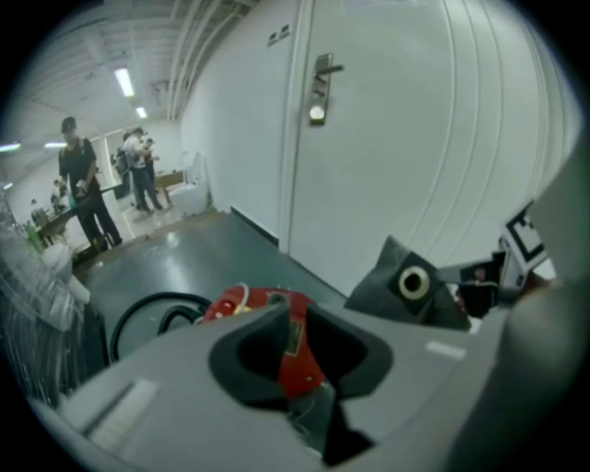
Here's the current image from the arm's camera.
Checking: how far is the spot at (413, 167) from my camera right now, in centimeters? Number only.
32.6
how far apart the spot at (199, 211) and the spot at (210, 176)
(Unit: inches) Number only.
25.6
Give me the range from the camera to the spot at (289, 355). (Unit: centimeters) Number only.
18.1
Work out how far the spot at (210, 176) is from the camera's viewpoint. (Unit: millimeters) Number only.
1741
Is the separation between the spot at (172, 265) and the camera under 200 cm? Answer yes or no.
Yes
